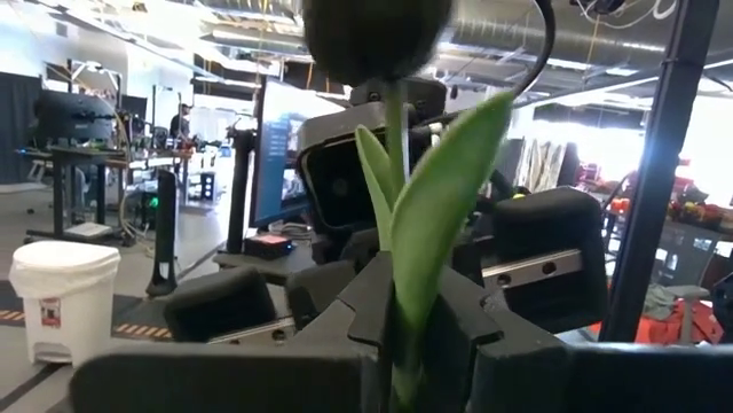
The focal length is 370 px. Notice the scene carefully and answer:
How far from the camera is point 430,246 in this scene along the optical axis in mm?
76

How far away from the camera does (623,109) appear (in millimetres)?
4639

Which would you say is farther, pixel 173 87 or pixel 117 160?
pixel 173 87

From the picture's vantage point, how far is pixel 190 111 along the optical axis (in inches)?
195.54

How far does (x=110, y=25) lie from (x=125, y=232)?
259.6cm

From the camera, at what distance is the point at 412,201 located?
7.4cm

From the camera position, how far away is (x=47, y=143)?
10.743 feet

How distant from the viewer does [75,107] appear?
335.7 cm

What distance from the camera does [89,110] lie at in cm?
346.9

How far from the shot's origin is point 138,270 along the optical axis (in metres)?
3.21

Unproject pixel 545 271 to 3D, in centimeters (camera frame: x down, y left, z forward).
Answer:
(2.7, -7.8, 16.4)

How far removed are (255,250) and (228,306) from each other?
3.465 ft

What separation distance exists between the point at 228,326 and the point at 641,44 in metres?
4.60

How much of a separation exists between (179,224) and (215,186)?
0.96 metres

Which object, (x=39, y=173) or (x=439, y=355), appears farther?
(x=39, y=173)

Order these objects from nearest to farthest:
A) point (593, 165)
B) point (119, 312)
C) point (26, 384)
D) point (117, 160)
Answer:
point (26, 384)
point (119, 312)
point (117, 160)
point (593, 165)

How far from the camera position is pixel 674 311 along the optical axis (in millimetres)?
2126

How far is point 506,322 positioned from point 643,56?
182.95 inches

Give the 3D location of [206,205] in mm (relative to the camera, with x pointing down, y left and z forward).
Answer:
(-62, 2371, 5386)

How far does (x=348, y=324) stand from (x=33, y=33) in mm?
6054

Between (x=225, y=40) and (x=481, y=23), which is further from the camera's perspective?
(x=225, y=40)

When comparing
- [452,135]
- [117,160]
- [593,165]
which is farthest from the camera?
[593,165]

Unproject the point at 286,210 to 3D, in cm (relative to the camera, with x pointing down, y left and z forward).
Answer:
(0.1, 27.2, 122.0)
